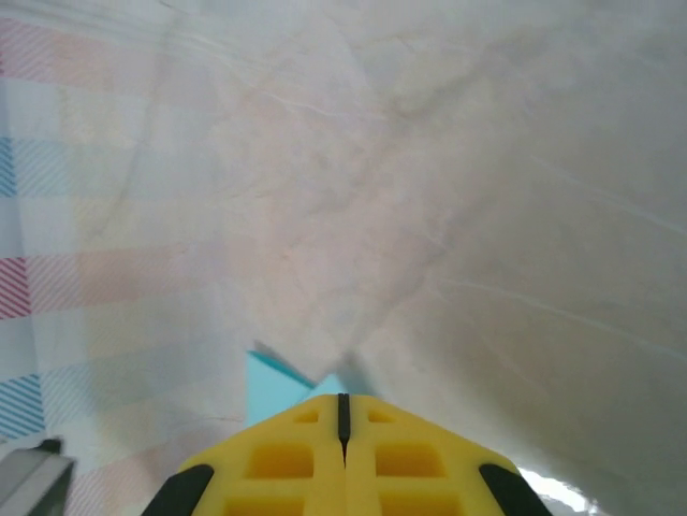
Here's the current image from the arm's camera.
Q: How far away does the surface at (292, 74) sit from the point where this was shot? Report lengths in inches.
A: ~5.2 inches
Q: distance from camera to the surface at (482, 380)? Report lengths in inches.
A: ~3.8 inches
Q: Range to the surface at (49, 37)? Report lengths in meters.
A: ~0.348 meters
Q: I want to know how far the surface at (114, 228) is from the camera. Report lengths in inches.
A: ~10.9 inches
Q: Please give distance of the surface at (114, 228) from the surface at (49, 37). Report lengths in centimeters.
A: ~20.2 centimeters
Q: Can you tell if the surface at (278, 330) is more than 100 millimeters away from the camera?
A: Yep
